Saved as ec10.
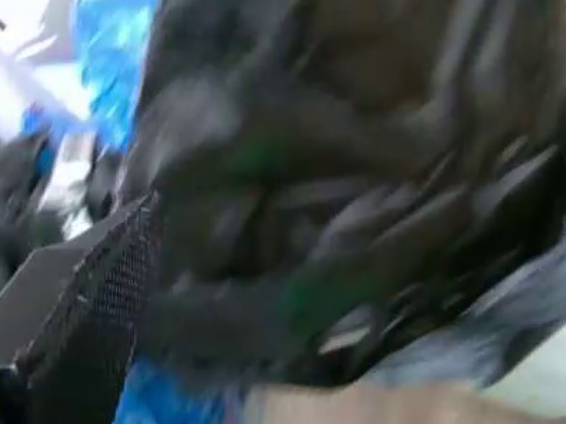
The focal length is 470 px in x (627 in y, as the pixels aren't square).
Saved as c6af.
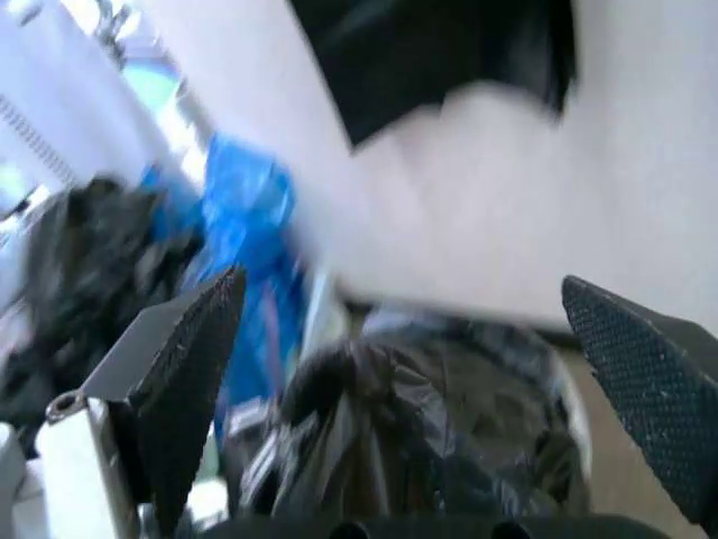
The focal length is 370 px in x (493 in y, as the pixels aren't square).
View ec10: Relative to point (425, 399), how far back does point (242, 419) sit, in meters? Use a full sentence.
From the camera, point (242, 419) is more distant than point (425, 399) by 0.185 m.
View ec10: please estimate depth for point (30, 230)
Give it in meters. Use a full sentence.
The distance from the camera to point (30, 230) is 0.296 m.
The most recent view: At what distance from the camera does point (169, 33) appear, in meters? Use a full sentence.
Along the camera's viewing axis, point (169, 33) is 0.662 m out.
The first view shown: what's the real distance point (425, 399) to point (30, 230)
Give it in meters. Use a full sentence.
In the real scene, point (425, 399) and point (30, 230) are separated by 0.415 m, point to point.
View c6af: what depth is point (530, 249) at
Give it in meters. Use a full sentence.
Point (530, 249) sits 0.545 m from the camera.
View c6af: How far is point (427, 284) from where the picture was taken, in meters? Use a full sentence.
The camera is separated from point (427, 284) by 0.731 m.
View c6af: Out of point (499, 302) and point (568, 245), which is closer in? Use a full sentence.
Of point (499, 302) and point (568, 245), the shallower in depth is point (568, 245).
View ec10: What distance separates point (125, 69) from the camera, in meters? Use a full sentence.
The z-distance from the camera to point (125, 69) is 0.695 m.
